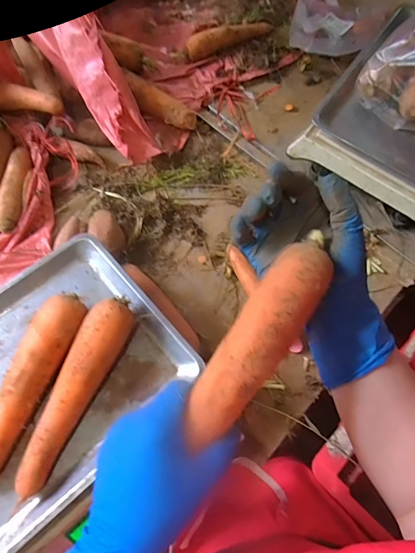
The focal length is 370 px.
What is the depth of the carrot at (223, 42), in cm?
70.6
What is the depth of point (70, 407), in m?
0.371
